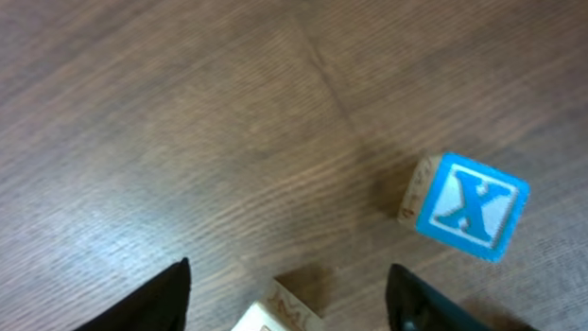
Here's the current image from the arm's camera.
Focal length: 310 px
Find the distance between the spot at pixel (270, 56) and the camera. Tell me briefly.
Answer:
The camera is 5.8 inches from the spot at pixel (270, 56).
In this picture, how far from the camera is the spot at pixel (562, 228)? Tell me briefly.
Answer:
Its depth is about 5.0 inches.
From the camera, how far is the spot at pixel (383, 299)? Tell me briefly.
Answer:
Around 5.3 inches.
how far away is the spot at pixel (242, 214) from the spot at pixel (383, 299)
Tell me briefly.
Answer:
~2.9 inches
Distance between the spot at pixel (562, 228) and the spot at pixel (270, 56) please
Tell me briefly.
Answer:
They're about 5.8 inches apart.
